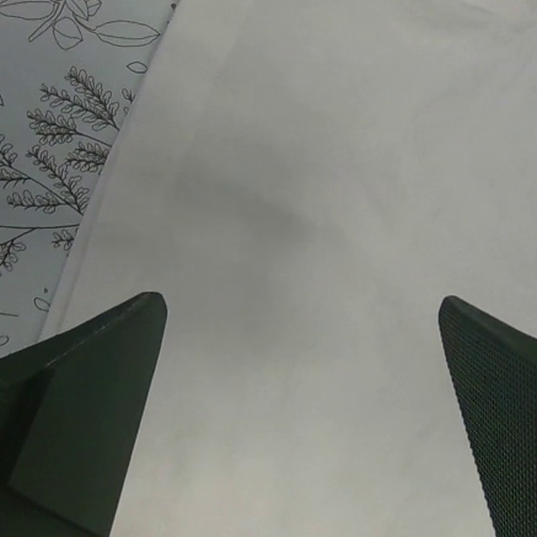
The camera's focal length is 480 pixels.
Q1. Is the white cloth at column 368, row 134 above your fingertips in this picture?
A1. yes

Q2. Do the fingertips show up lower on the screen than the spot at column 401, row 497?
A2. no

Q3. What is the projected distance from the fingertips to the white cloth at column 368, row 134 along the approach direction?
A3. about 8.4 cm

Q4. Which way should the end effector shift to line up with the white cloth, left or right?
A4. right

